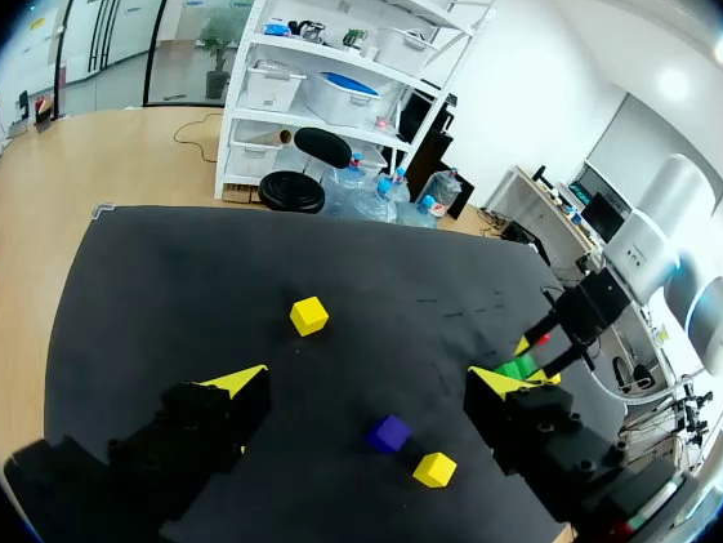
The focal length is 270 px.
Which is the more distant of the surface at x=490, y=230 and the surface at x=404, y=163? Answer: The surface at x=490, y=230.
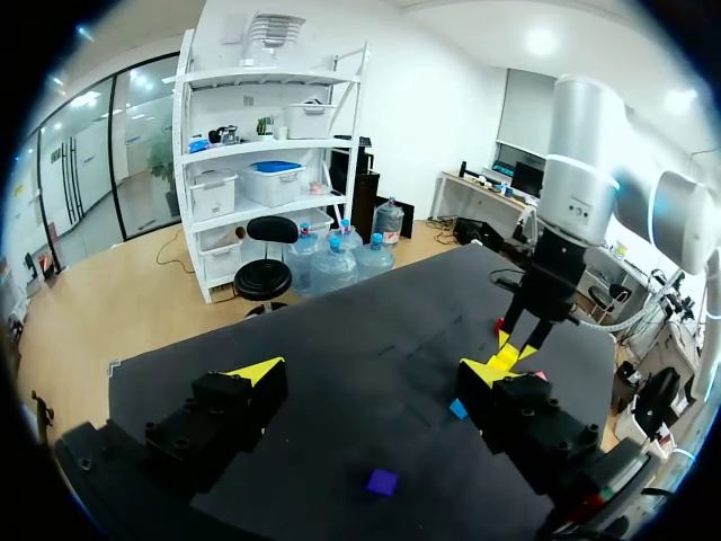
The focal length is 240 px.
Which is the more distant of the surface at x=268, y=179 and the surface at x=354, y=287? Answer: The surface at x=268, y=179.
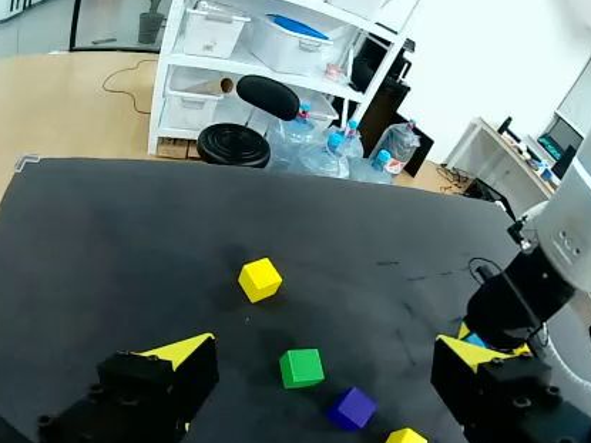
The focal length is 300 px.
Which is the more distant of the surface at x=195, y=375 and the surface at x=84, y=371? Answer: The surface at x=84, y=371.
